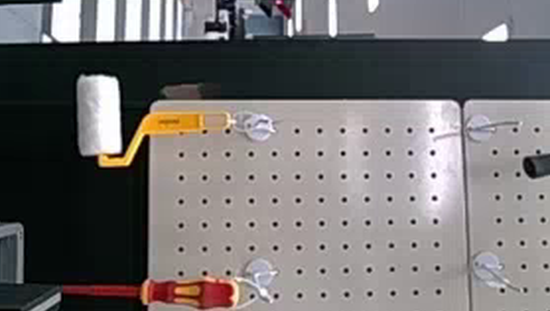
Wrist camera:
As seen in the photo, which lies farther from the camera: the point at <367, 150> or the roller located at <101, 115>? the point at <367, 150>
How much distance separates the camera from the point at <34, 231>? 0.549 metres
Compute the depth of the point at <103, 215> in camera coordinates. 0.555 metres
